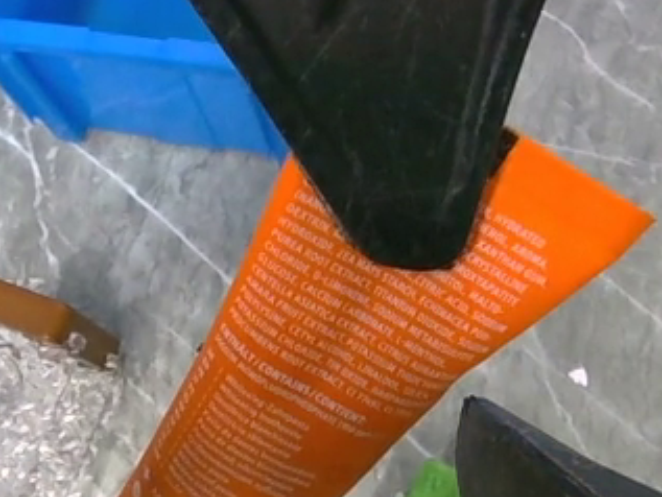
> Looking at this photo, what's the depth of the surface at (278, 301)? A rough figure will do. Reply in plain English.
The surface at (278, 301) appears at a camera distance of 12 cm.
> Give the depth of the surface at (539, 226) relative to the camera. A rough figure will do. Reply in plain English.
The distance between the lens and the surface at (539, 226) is 11 cm.
> the surface at (324, 310) or the surface at (136, 445) nearer to camera
Reply in plain English.
Between the surface at (324, 310) and the surface at (136, 445), the one that comes first in depth is the surface at (324, 310).
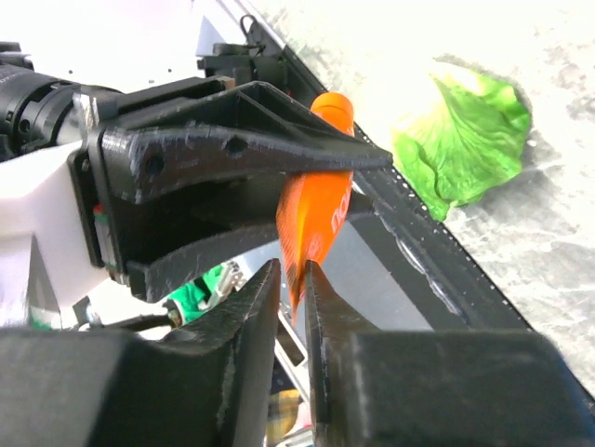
> Looking at this photo, what's the depth of the surface at (528, 308)? A rough figure will do. Reply in plain English.
The surface at (528, 308) appears at a camera distance of 40 cm.
> Give the depth of the surface at (162, 97) relative to the camera. A rough figure will do. Reply in plain English.
The distance between the lens and the surface at (162, 97) is 15 cm.
> the surface at (33, 426) or the surface at (355, 272) nearer to camera
Reply in plain English.
Between the surface at (33, 426) and the surface at (355, 272), the one that comes first in depth is the surface at (33, 426).
